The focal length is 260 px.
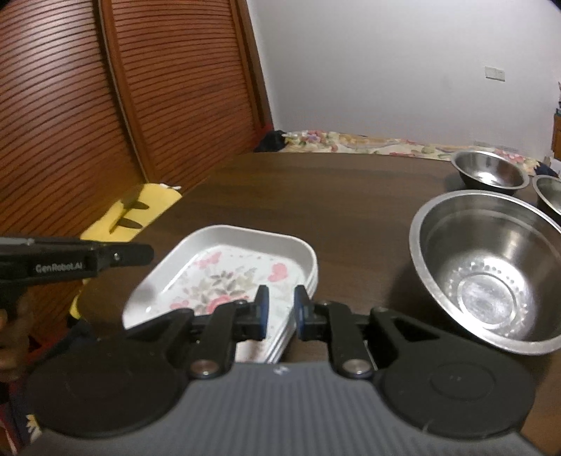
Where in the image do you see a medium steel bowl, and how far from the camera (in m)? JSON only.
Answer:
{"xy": [489, 172], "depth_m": 0.299}

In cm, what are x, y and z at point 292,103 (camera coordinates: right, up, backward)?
(9.3, 111.3, -209.1)

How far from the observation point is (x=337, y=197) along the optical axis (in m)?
0.35

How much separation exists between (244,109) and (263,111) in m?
0.12

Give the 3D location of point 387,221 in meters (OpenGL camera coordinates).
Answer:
(0.123, 0.010, -0.285)

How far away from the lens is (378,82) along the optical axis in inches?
64.79

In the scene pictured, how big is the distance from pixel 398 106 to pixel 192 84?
5.038ft

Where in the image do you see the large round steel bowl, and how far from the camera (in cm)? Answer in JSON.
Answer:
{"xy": [491, 274], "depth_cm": 18.2}

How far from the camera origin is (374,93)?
1.72m

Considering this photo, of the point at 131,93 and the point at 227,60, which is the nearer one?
the point at 131,93

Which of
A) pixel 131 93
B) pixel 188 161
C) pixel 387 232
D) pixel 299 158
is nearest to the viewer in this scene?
pixel 387 232

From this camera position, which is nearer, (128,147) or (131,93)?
(131,93)

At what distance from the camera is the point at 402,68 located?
148.8 centimetres

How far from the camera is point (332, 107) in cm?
195.3

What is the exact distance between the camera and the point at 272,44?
1817 millimetres

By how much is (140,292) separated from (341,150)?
118.7cm

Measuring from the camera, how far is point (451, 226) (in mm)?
203

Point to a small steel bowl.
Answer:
[551,198]

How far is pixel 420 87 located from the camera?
4.943 feet

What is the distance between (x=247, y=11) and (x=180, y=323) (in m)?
2.44
